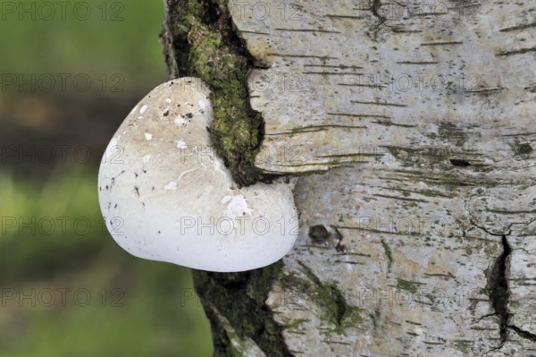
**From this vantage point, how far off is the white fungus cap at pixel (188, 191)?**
Roughly 0.422m from the viewpoint.

